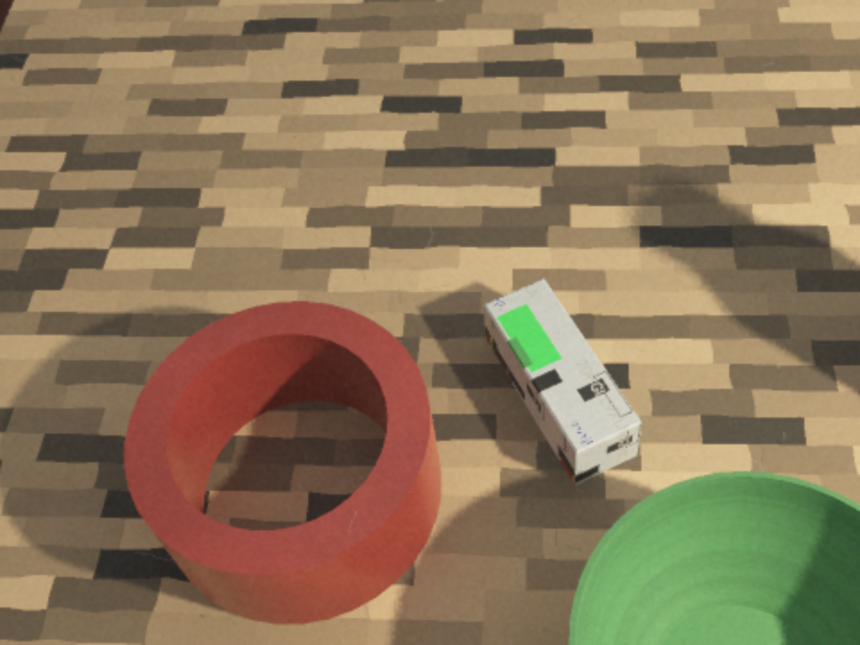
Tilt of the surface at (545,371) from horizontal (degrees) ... 0
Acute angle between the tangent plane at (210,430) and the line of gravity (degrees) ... 0
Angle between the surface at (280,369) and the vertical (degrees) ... 0
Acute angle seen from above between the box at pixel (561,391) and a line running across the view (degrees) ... 65
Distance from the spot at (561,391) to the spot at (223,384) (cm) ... 12.5
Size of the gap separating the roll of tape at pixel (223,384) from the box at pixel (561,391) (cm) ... 3.8
